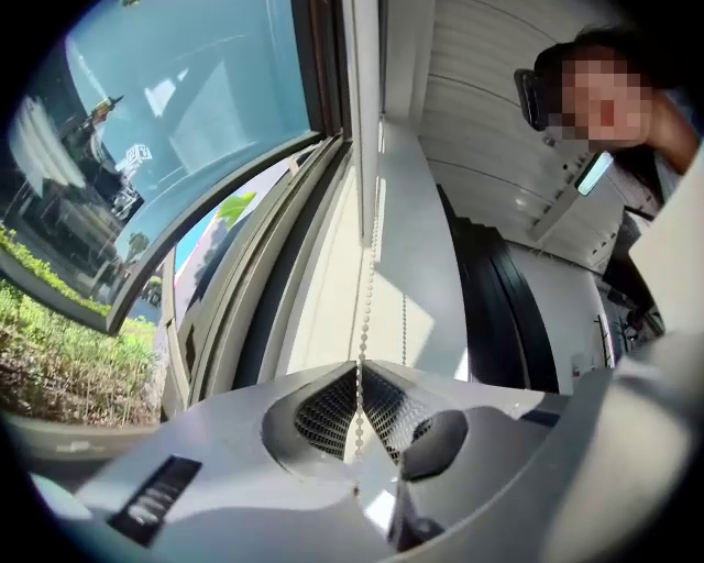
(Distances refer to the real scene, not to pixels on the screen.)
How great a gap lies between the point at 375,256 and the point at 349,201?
157mm

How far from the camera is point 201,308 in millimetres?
202

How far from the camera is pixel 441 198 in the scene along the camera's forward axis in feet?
1.47

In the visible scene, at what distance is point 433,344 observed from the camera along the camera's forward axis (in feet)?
0.65

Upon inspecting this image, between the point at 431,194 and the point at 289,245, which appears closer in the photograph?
the point at 289,245

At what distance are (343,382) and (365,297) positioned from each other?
0.15 m

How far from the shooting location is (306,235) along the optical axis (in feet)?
0.82

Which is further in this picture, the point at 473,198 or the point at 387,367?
the point at 473,198

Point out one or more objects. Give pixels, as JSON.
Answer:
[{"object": "glass", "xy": [187, 131]}, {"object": "chain", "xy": [365, 326]}]

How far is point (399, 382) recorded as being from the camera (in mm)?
73

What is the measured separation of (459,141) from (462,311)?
1.73m

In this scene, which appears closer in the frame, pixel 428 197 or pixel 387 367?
pixel 387 367

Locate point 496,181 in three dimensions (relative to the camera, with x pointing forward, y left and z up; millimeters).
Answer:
(1245, -1458, 1024)

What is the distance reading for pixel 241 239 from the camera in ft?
0.84

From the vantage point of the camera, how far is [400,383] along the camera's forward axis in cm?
7.2

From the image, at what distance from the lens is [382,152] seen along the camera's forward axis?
0.48 meters

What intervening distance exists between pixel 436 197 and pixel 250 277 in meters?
0.41

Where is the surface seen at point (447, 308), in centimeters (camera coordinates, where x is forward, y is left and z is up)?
(22.2, -13.4, -4.0)
